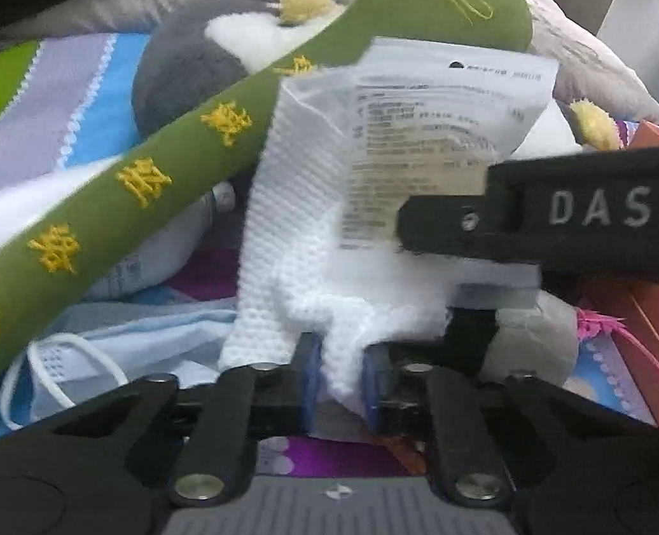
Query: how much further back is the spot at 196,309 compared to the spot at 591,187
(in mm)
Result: 108 mm.
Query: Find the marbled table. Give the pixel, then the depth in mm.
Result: No marbled table in view, so I can't say.
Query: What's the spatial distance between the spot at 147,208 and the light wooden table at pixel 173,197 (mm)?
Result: I can't see the light wooden table here.
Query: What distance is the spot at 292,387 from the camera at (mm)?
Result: Close to 100 mm.
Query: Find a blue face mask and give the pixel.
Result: 88,351
